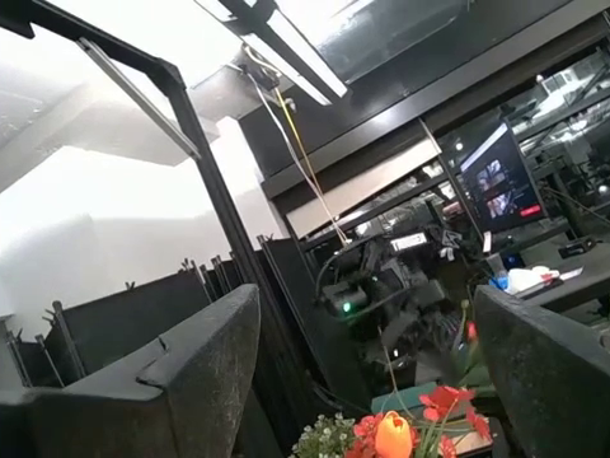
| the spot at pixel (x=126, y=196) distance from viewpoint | 3.2 metres |
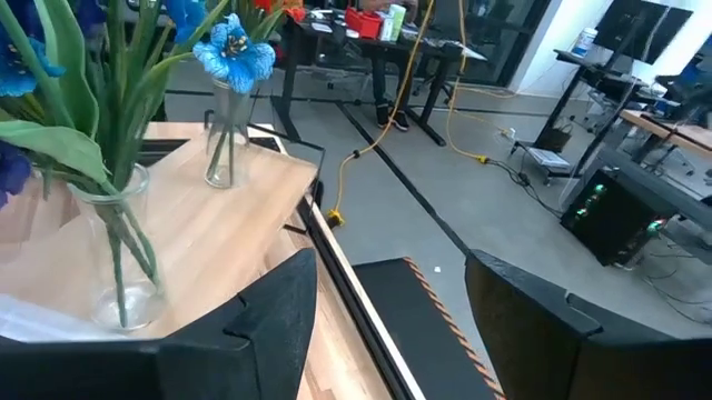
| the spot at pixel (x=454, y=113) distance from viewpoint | 4.0 metres |
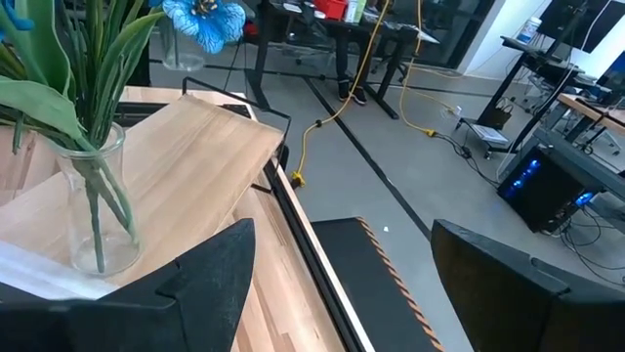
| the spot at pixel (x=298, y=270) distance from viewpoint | 0.5 metres |
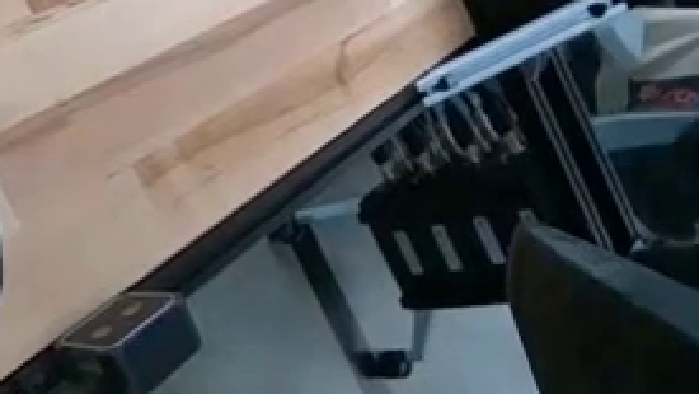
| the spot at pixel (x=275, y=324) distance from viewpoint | 1.7 metres |
